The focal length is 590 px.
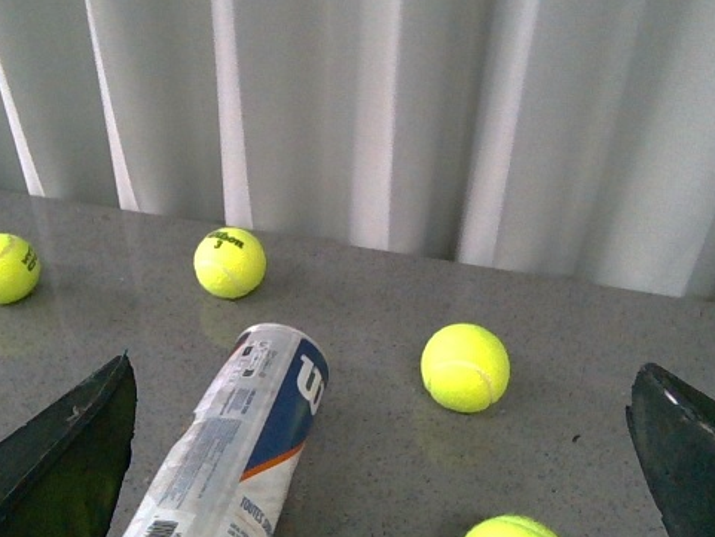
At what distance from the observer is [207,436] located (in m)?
0.35

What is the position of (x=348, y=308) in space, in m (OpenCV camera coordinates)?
(-0.009, 0.039, 0.586)

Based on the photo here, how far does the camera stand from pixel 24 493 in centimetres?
7.0

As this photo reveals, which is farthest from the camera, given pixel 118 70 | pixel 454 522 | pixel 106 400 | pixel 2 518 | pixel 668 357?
pixel 118 70

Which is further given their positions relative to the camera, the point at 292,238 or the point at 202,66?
the point at 292,238

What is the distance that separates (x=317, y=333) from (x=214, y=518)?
0.837 feet

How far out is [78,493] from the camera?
0.08m

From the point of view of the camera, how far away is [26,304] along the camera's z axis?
55.8 centimetres

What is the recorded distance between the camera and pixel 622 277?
2.167ft

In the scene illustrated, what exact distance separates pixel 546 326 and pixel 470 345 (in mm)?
161

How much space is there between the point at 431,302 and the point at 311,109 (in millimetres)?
247

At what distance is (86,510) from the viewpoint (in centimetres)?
8.4

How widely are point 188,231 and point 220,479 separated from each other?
41.5 centimetres

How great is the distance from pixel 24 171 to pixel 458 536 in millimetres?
666

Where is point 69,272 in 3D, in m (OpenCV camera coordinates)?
(-0.302, 0.005, 0.604)

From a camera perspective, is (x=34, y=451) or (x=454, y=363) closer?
(x=34, y=451)

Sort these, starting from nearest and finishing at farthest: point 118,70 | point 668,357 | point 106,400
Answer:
1. point 106,400
2. point 668,357
3. point 118,70

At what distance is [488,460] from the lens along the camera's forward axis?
0.44 metres

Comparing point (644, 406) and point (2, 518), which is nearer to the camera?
point (2, 518)

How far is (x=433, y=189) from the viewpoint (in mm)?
661

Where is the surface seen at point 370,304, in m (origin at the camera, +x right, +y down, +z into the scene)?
(0.013, 0.035, 0.593)

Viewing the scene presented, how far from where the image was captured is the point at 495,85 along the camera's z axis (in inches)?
22.46

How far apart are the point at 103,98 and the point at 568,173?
510 mm
